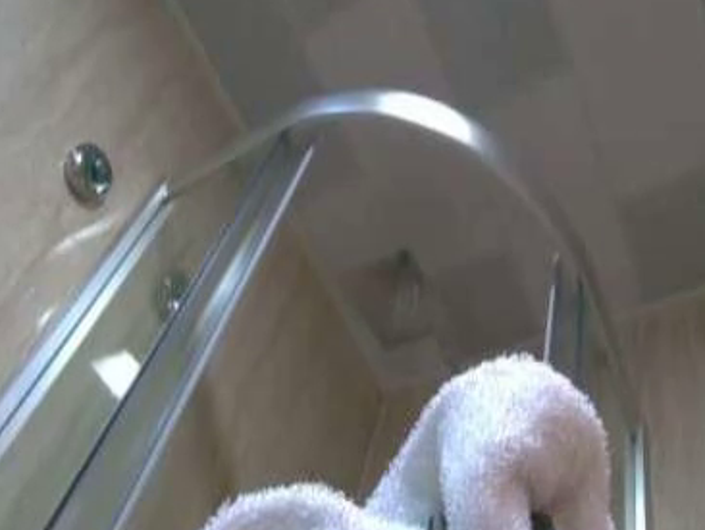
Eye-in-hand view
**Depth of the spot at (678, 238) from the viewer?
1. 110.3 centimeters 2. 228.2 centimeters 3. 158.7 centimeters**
3. 158.7 centimeters

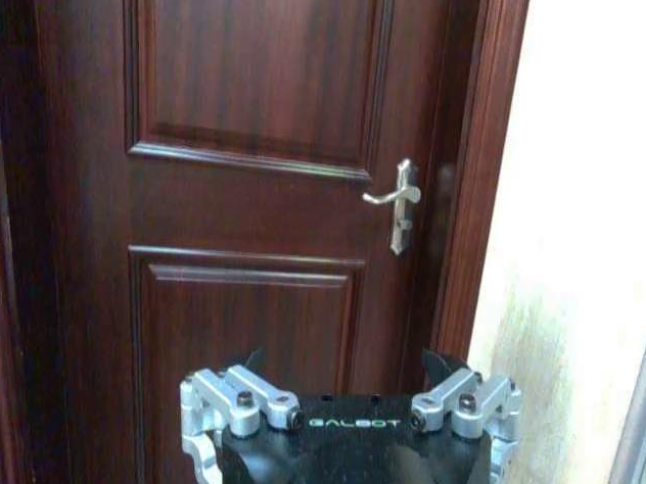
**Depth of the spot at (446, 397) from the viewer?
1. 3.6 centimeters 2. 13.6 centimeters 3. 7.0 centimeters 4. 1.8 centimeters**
2. 13.6 centimeters

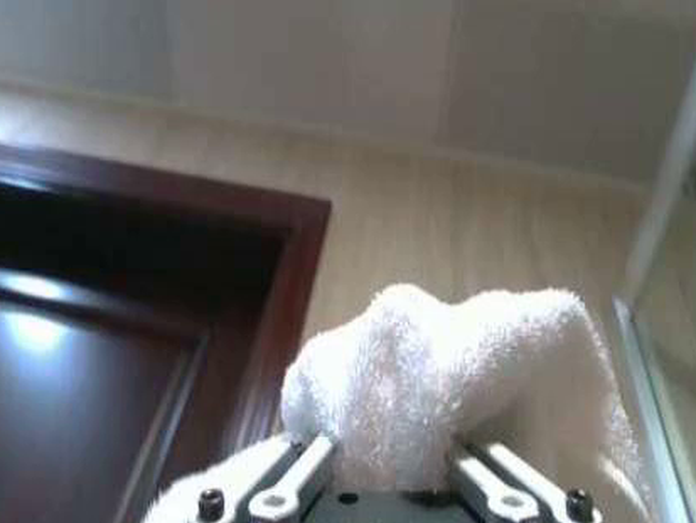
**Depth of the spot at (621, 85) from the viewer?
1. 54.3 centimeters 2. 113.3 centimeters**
2. 113.3 centimeters

